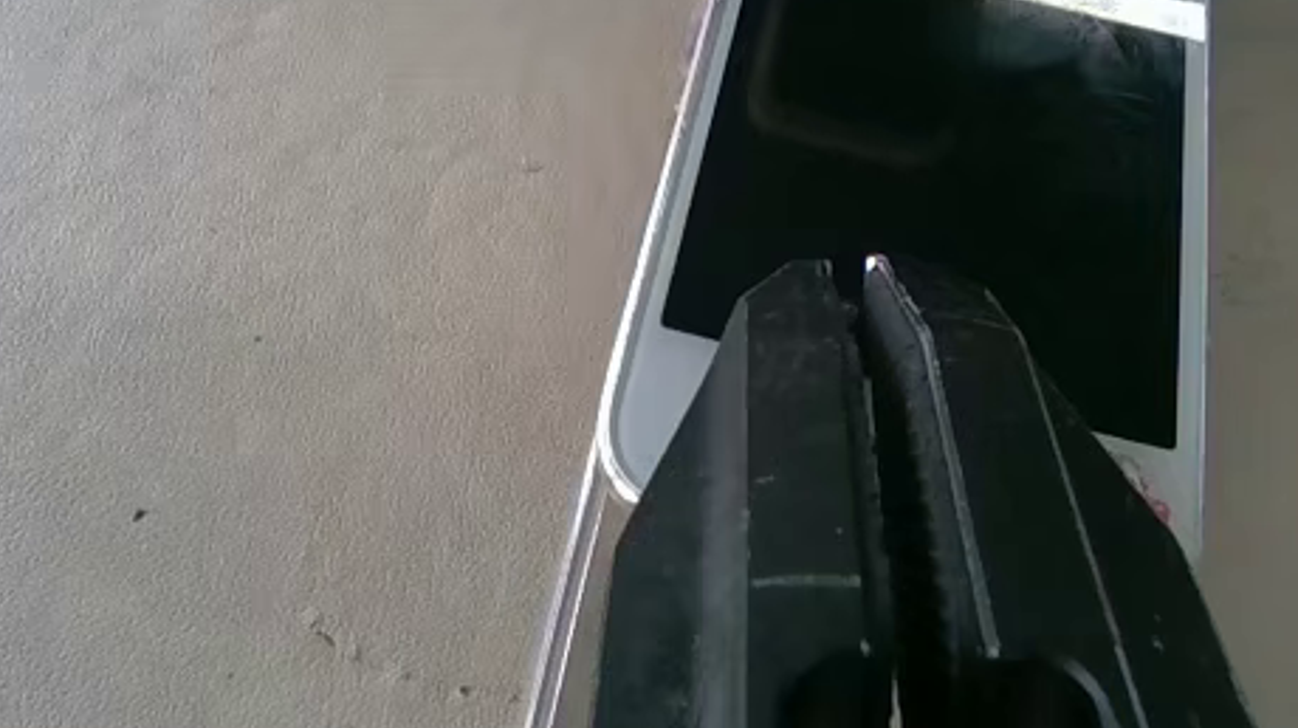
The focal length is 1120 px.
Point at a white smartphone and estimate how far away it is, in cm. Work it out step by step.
Pixel: (952, 57)
Opposite edges: (696, 60), (1205, 108)
Apparent size = √((1205 − 696)² + (108 − 60)²) = 511 px
Actual size ≈ 5.9 cm
Distance from the camera = focal length × actual size ÷ apparent size = 1120 × 5.9 ÷ 511 = 12.9 cm
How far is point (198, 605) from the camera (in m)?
0.11
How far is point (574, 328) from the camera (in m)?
0.13
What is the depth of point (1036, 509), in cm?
6.2
